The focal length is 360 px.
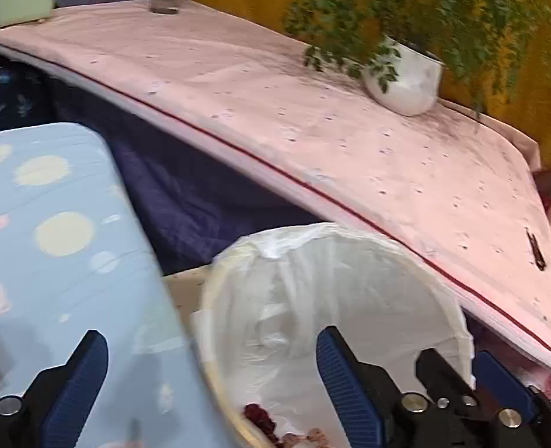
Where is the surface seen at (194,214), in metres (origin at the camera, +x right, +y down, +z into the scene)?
(-0.168, -0.020, 0.737)

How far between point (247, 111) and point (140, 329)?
32.2 centimetres

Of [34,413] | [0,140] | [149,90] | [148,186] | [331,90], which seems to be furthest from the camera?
[148,186]

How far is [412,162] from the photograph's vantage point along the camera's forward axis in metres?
0.516

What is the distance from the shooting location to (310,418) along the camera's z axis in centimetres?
42.8

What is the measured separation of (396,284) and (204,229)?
18.73 inches

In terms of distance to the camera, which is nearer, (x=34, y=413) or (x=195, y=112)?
(x=34, y=413)

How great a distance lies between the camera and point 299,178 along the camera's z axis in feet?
1.286

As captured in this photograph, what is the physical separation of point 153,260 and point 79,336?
0.099 metres

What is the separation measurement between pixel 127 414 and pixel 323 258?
0.247 meters

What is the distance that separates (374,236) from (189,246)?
50.9 cm

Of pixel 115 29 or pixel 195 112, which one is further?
pixel 115 29

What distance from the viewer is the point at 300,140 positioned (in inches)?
17.37

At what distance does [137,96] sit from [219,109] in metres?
0.120

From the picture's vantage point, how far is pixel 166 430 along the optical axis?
18.8 centimetres

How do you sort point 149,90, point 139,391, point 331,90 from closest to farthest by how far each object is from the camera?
point 139,391
point 149,90
point 331,90

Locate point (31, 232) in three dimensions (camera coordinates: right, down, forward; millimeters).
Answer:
(-212, 6, 262)

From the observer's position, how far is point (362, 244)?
36.4 cm

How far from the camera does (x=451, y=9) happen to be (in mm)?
499

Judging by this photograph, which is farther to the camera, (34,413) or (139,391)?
(139,391)

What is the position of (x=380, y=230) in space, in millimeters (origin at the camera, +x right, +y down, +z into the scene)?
(113, 6, 372)

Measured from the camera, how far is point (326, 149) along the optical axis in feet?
1.462

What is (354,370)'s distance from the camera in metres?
0.094
